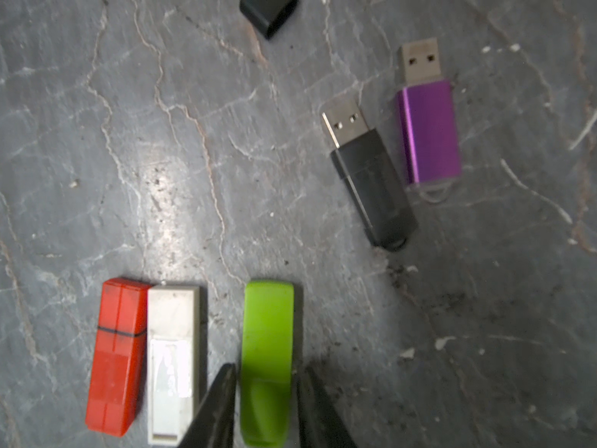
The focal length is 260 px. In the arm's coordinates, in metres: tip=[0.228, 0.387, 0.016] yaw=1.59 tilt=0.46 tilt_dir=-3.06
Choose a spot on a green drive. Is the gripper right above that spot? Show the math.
Green drive: at (267, 318)
Where the gripper would land: (271, 376)
Gap right in the picture ≈ -0.002 m
Gap up in the picture ≈ 0.021 m
Picture right, in the arm's axes = (cos(yaw), sin(yaw)) = (cos(1.59), sin(1.59)) = (-0.019, 1.000)
Picture up, in the arm's axes = (-sin(yaw), cos(yaw)) = (-1.000, -0.019)
Move = gap right * picture right + gap up * picture up = -0.002 * (-0.019, 1.000) + 0.021 * (-1.000, -0.019) = (-0.021, -0.002) m
Goal = tip + move = (0.228, 0.387) + (-0.021, -0.002) = (0.207, 0.385) m
Distance to move = sqrt((-0.021)^2 + (-0.002)^2) = 0.021 m
Lined up (within 0.02 m)? 0.021 >= 0.02, so no
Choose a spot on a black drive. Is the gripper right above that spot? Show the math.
Black drive: at (373, 187)
Where the gripper would land: (271, 376)
Gap right in the picture ≈ 0.035 m
Gap up in the picture ≈ 0.064 m
Picture right, in the arm's axes = (cos(yaw), sin(yaw)) = (cos(1.59), sin(1.59)) = (-0.019, 1.000)
Picture up, in the arm's axes = (-sin(yaw), cos(yaw)) = (-1.000, -0.019)
Move = gap right * picture right + gap up * picture up = 0.035 * (-0.019, 1.000) + 0.064 * (-1.000, -0.019) = (-0.065, 0.034) m
Goal = tip + move = (0.228, 0.387) + (-0.065, 0.034) = (0.163, 0.421) m
Distance to move = sqrt((-0.065)^2 + 0.034^2) = 0.073 m
Lined up (within 0.02 m)? 0.073 >= 0.02, so no
